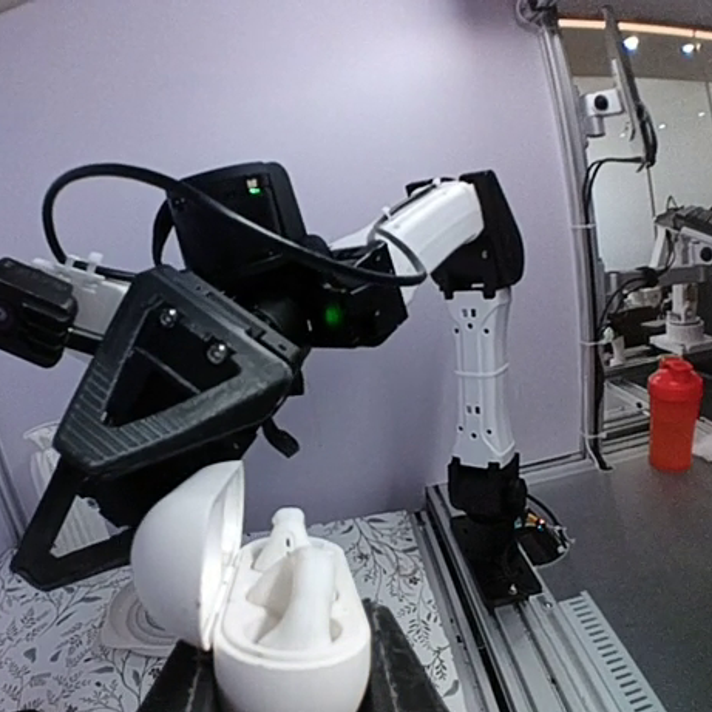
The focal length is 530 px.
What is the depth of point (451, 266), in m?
0.514
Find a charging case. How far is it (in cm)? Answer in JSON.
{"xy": [283, 694], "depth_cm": 6.3}
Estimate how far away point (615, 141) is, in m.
0.640
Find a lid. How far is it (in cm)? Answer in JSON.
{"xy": [187, 541], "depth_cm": 7.9}
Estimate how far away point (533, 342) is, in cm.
75.9
